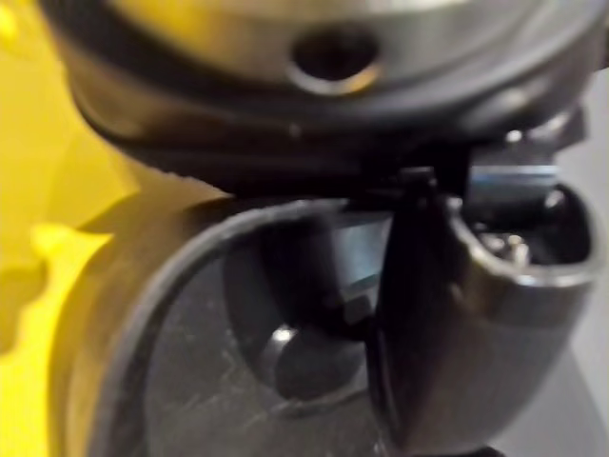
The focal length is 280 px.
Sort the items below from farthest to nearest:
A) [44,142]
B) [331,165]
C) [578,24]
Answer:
[44,142] > [331,165] > [578,24]

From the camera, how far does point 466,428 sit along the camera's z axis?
0.197ft

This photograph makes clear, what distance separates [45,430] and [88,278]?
0.043 meters

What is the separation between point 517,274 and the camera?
0.138 feet

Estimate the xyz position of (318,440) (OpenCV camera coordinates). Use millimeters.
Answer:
(0, 71, 108)

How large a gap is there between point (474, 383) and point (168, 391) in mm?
77

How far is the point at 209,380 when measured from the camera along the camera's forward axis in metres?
0.087

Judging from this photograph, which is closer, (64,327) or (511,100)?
(511,100)

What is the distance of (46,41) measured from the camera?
0.280ft

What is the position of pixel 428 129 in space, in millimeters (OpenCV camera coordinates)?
(20, -21, 51)

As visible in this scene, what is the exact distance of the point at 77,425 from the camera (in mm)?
71

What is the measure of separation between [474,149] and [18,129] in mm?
117

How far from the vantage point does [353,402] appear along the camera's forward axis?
11.1cm

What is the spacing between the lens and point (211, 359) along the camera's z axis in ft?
0.284

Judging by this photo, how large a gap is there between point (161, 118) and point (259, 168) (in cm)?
2.1

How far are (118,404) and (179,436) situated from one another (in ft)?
0.079

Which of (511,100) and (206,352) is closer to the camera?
(511,100)

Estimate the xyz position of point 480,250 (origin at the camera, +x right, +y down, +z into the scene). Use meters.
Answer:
(0.025, 0.000, 0.044)

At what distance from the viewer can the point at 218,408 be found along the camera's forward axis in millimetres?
90

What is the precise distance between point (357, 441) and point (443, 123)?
0.116 metres

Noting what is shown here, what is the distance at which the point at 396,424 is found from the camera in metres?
0.068

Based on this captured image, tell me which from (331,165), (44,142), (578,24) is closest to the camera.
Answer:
(578,24)

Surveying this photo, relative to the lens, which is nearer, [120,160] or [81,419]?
[81,419]
